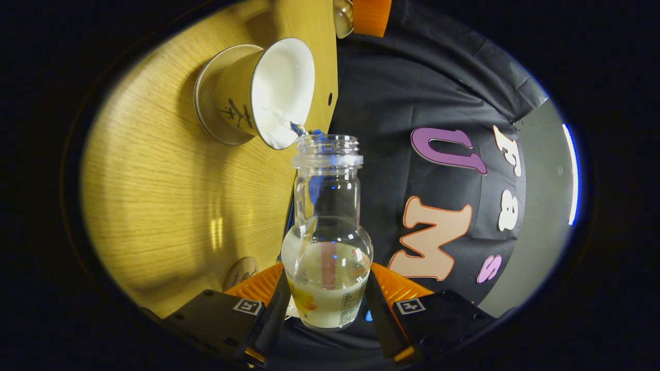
depth at the point at 200,166 ... 9.6 cm
measured depth of the point at 451,150 ... 53.4 cm
the point at 344,284 distance to camera ... 8.6 cm
distance between the point at 451,150 and the point at 344,284 ... 71.7 cm
the point at 353,268 distance from viewpoint ... 9.1 cm
the point at 348,311 depth ... 9.5 cm
the point at 329,233 depth ... 9.3 cm
distance from the point at 353,268 to the point at 329,233 ... 3.1 cm
